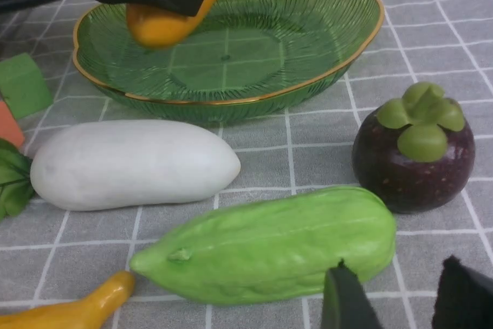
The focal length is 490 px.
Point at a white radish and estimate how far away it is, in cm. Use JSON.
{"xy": [134, 162], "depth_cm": 28.0}
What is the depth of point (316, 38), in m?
0.43
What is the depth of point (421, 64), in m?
0.39
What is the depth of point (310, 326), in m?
0.24
